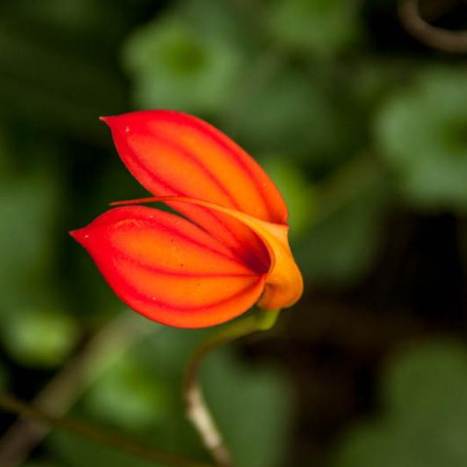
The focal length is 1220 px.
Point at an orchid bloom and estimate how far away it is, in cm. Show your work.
Position in the image: (201, 240)
Edge pixels: (125, 114), (244, 311)
Span in the image = √((244 − 125)² + (311 − 114)²) = 230 px
Actual span ≈ 3.6 cm
Distance from the camera = focal length × actual span / span in the image = 1220 × 3.6 / 230 = 19.1 cm
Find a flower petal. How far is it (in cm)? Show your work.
Position in the image: (170, 268)
Edge pixels: (74, 230), (252, 305)
Span in the image = √((252 − 74)² + (305 − 230)²) = 193 px
Actual span ≈ 3.0 cm
Distance from the camera = focal length × actual span / span in the image = 1220 × 3.0 / 193 = 19.0 cm
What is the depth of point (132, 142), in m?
0.193
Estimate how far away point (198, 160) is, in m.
0.194
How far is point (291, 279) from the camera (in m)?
0.193
